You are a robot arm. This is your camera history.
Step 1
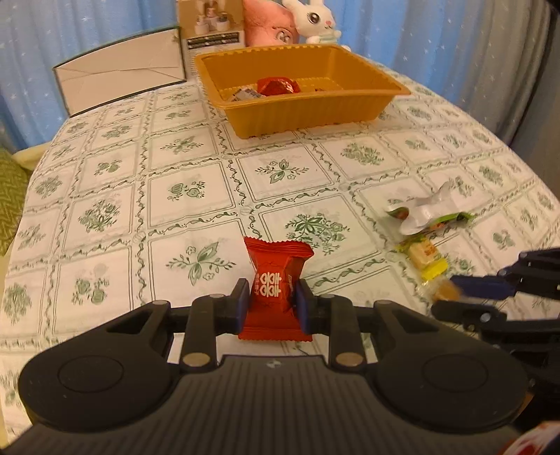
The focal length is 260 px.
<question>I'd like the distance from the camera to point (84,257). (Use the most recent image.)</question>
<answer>about 19.4 cm</answer>
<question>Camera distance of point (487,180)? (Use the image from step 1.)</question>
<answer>about 27.3 cm</answer>
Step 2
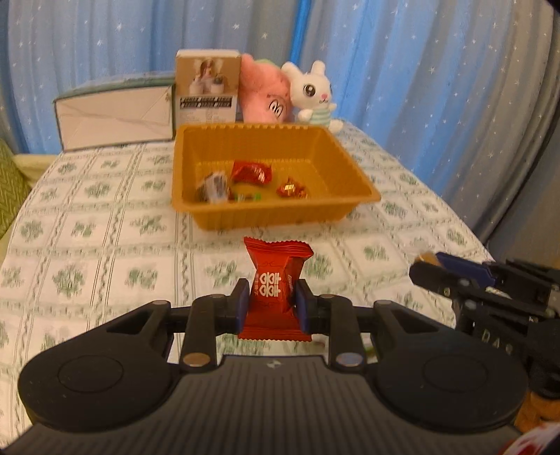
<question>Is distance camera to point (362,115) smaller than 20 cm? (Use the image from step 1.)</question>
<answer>no</answer>
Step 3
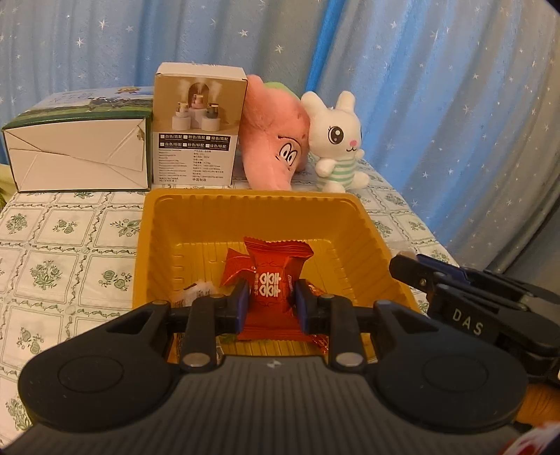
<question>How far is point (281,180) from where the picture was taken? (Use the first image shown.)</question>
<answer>about 26.0 cm</answer>
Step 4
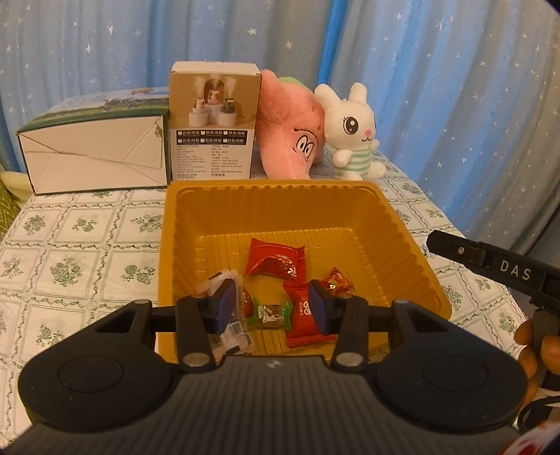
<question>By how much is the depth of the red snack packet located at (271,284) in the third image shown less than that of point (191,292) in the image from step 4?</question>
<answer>10.2 cm</answer>
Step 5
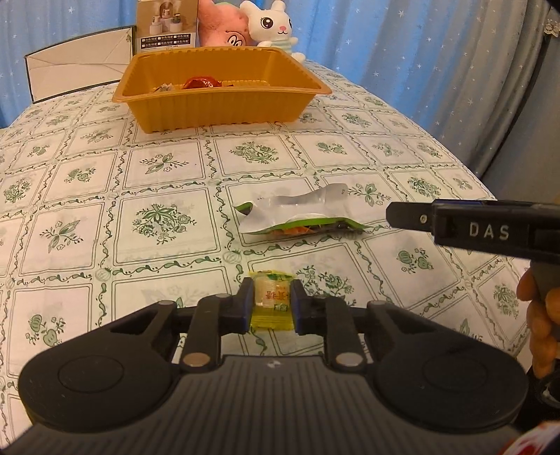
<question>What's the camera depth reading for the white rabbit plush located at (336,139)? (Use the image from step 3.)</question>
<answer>about 40.0 cm</answer>
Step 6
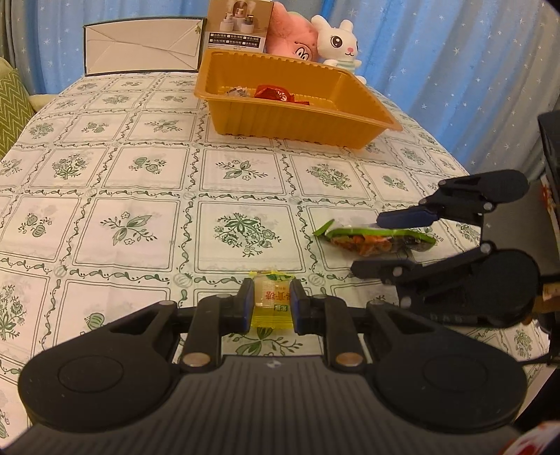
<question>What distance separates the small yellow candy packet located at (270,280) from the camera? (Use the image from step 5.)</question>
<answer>about 14.3 cm</answer>
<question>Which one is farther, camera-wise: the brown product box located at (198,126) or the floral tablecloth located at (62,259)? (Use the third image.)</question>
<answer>the brown product box</answer>
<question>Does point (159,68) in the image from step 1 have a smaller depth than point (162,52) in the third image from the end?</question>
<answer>yes</answer>
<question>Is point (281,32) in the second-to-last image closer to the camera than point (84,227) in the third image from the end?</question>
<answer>no</answer>
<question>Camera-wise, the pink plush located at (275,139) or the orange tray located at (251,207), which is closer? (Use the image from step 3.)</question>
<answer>the orange tray</answer>
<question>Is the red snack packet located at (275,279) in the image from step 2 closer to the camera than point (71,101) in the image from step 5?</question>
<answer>yes</answer>
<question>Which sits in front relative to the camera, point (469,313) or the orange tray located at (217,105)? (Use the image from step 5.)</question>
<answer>point (469,313)</answer>
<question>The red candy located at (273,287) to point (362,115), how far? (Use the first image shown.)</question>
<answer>about 29.9 cm</answer>
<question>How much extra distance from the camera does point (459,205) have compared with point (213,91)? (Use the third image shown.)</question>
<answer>about 53.7 cm</answer>
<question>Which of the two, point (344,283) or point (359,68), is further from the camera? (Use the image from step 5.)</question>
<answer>point (359,68)</answer>
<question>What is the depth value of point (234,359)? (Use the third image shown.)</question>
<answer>about 6.0 cm</answer>
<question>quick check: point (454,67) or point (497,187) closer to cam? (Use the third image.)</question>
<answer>point (454,67)</answer>
